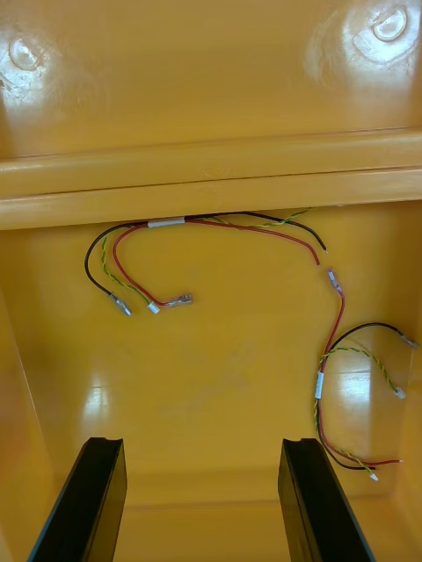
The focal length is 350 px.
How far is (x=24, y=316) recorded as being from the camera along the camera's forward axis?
253mm

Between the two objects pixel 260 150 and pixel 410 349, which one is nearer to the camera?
pixel 260 150

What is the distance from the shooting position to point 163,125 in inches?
8.29

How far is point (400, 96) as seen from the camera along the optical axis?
0.206 metres

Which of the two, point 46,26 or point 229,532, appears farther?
point 229,532

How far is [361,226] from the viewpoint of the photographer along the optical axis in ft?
0.767

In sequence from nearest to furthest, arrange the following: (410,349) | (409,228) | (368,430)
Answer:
(409,228) < (410,349) < (368,430)

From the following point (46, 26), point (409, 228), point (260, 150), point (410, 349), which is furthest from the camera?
point (410, 349)

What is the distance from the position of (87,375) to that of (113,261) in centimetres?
9.6

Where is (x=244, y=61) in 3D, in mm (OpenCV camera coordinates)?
(24, -128, 199)

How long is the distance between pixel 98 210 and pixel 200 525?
0.287 m

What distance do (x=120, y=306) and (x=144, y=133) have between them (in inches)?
4.55

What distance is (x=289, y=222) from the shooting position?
23.1 cm

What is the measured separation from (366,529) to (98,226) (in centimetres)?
33.0

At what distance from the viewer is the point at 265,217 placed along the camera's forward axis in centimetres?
23.0

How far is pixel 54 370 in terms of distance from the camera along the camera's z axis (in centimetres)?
26.8

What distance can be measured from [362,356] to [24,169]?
257mm

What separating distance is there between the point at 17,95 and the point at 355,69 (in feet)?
0.660

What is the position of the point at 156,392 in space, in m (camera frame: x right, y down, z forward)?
(-0.038, 0.088, 0.274)

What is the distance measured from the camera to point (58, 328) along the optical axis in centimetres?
25.6

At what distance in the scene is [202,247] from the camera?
23.7 cm

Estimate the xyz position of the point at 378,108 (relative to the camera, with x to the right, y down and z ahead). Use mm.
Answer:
(106, -105, 209)

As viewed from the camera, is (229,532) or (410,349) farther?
(229,532)
